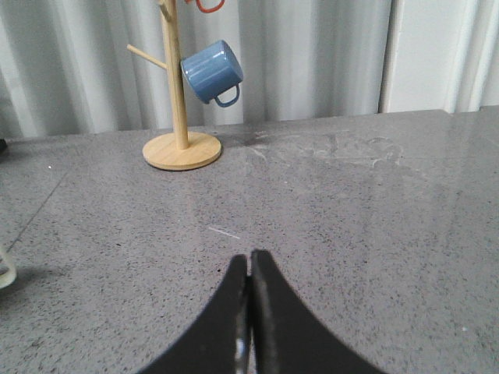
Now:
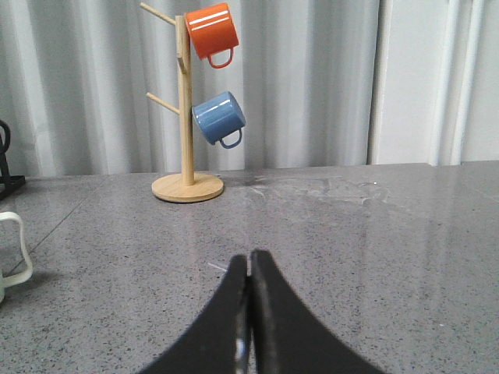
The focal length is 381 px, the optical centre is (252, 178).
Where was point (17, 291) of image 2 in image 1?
[2, 294]
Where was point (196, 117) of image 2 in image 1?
[185, 72]
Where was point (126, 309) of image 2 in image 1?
[121, 315]
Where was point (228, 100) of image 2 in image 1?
[222, 51]
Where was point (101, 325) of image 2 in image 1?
[95, 337]
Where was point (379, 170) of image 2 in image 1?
[391, 120]
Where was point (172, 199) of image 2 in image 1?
[166, 167]
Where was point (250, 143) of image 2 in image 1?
[249, 93]
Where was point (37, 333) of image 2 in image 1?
[26, 350]
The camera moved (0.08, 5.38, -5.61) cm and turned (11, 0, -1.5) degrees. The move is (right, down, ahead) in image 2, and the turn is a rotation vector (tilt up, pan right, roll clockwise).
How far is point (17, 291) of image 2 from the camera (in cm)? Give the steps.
Same point in image 1: (2, 294)
Lens distortion: small
Corrected for the turn = (2, 294) rotated by (-11, 0, 1.5) degrees = (-22, 373)
Disparity in y = 373 - 291 = 82 px
Pixels from centre = 373 - 178 = 195 px
Depth = (focal length × move down - pixels from centre × move ahead) / disparity = (381 × 5.38 - 195 × (-5.61)) / 82 = (2049.78 - (-1093.95)) / 82 = 3143.73 / 82 = 38.3 cm
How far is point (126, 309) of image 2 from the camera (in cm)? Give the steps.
Same point in image 1: (121, 315)
Lens distortion: small
Corrected for the turn = (121, 315) rotated by (-11, 0, 1.5) degrees = (104, 401)
Disparity in y = 401 - 309 = 92 px
Pixels from centre = 401 - 178 = 223 px
Depth = (focal length × move down - pixels from centre × move ahead) / disparity = (381 × 5.38 - 223 × (-5.61)) / 92 = (2049.78 - (-1251.03)) / 92 = 3300.81 / 92 = 35.9 cm
